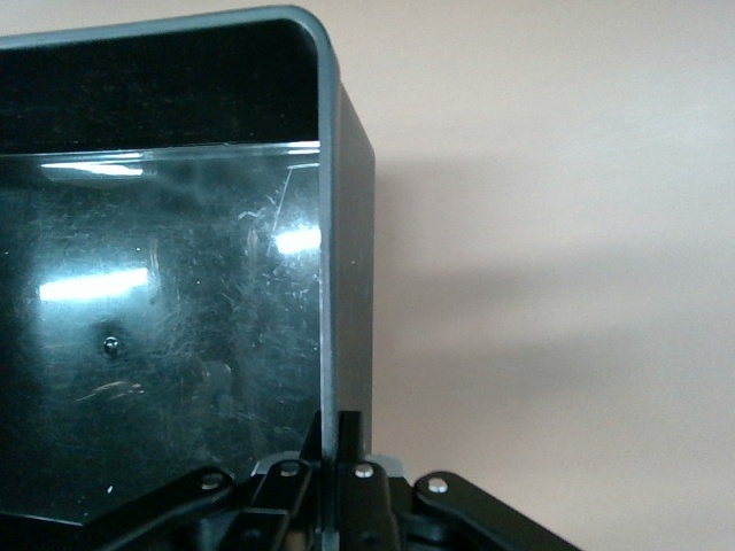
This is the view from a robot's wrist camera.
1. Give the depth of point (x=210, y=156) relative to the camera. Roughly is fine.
243 mm.
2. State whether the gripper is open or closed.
The gripper is nearly closed, with its fingers on either side of a thin wall.
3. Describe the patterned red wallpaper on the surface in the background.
It's plain and pale beige, not patterned red.
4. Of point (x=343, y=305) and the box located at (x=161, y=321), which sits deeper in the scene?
The box located at (x=161, y=321).
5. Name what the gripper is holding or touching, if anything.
The rim of a dark bin.
